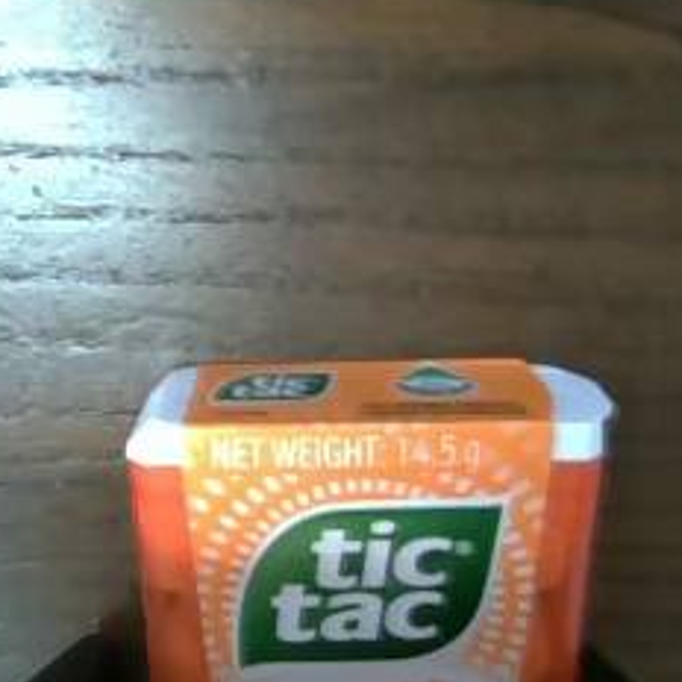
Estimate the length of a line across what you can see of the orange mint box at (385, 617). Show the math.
True span ≈ 3.5 cm
Endpoints: (148, 617), (583, 617)
Span in pixels = 583 − 148 = 435 px
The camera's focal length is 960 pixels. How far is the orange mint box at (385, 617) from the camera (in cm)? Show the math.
Depth = focal length × true span ÷ span in pixels = 960 × 3.5 ÷ 435 = 7.7 cm
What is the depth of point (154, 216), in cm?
8.3
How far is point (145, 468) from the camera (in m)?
0.074
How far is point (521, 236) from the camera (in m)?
0.085
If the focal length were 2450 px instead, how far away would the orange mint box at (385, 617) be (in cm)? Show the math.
Depth = focal length × true span ÷ span in pixels = 2450 × 3.5 ÷ 435 = 19.7 cm
